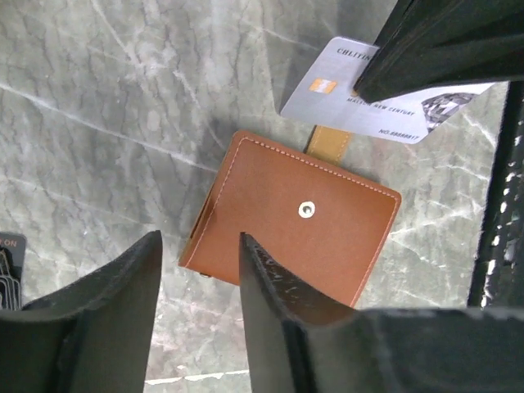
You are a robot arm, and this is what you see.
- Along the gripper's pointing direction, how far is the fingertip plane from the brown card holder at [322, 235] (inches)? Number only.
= 1.0
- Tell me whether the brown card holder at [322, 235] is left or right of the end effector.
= right
